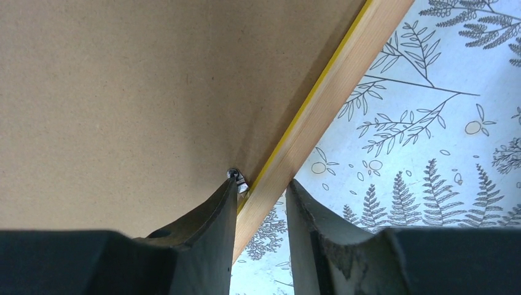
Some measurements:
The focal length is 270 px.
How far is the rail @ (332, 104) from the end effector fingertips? Roughly 5.7cm
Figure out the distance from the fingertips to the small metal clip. Roughly 1.4cm
